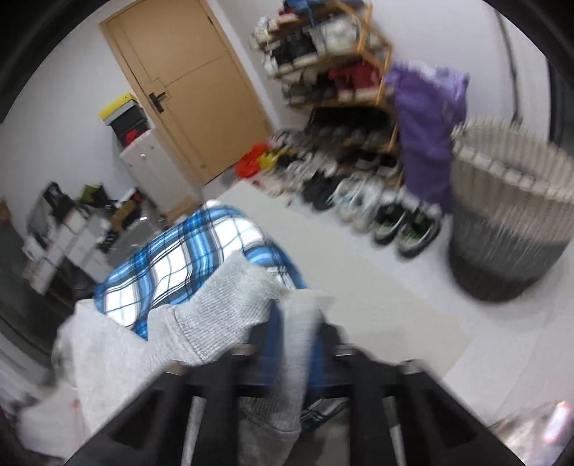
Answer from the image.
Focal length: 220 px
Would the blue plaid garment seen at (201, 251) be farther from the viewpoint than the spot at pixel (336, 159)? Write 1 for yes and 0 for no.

0

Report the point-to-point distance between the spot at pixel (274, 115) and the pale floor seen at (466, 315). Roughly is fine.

187 cm

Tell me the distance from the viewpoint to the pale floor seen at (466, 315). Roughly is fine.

47 cm

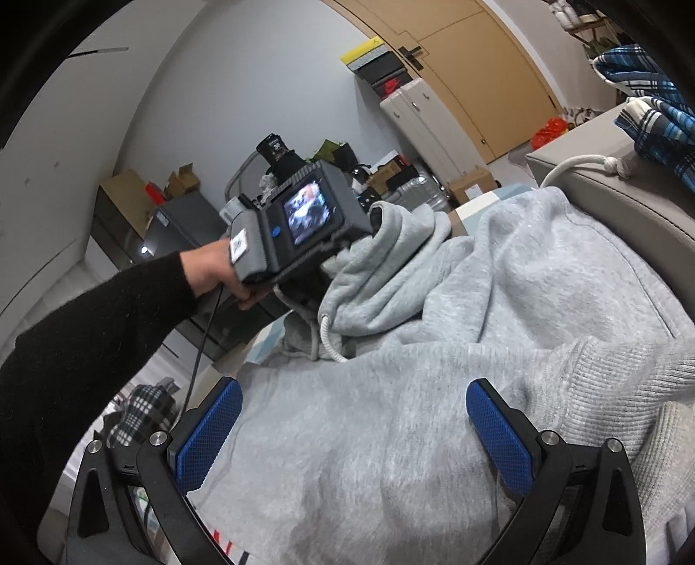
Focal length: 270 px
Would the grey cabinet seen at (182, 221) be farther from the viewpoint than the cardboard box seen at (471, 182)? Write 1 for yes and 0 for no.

1

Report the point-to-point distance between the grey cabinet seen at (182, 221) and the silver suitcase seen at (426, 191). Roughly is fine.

163 cm

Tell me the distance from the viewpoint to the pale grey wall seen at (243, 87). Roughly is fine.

128 cm

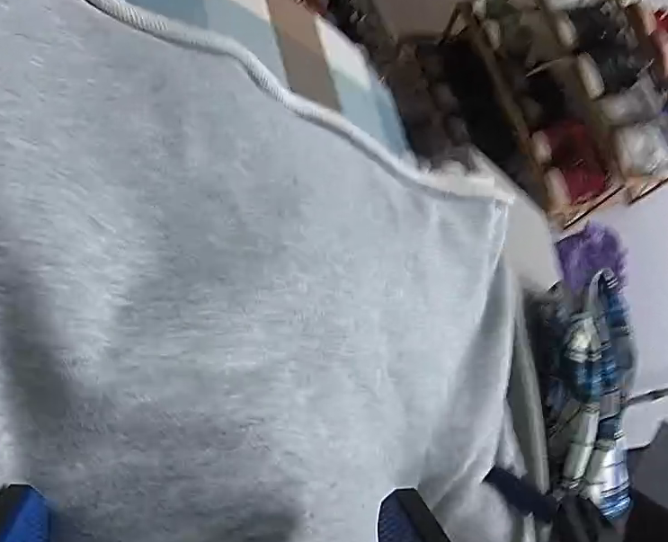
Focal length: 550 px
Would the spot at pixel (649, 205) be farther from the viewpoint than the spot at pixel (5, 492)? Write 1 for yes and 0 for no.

1

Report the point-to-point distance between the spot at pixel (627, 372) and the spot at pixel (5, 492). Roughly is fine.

45 cm

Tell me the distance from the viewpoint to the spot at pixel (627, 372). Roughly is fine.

41 cm

